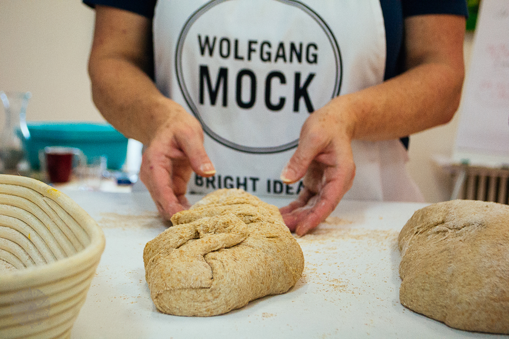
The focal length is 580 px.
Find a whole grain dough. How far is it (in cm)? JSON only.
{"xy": [221, 255], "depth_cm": 70.7}
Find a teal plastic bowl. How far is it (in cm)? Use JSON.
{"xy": [77, 139], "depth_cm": 158.8}
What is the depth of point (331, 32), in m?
1.048
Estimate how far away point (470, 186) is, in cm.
201.7
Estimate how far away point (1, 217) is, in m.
0.667
